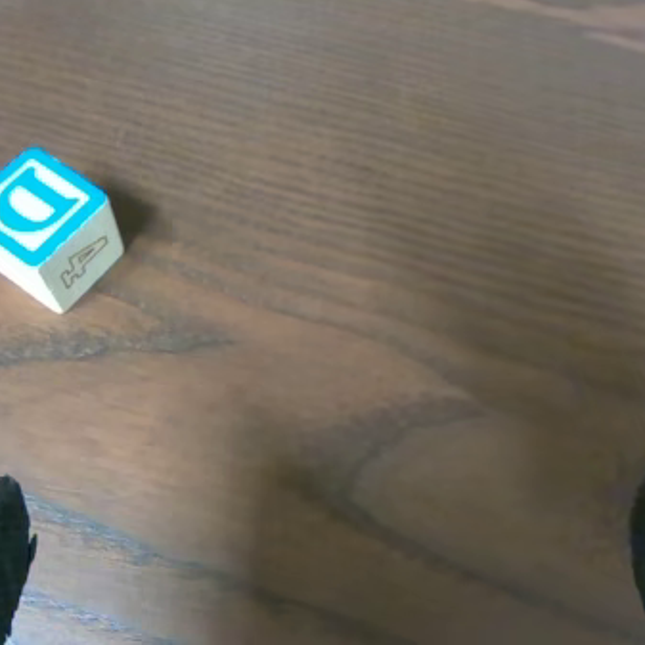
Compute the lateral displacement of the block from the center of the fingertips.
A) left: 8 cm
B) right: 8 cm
A
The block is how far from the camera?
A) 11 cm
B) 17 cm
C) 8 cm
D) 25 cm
B
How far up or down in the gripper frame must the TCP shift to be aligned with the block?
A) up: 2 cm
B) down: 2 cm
A
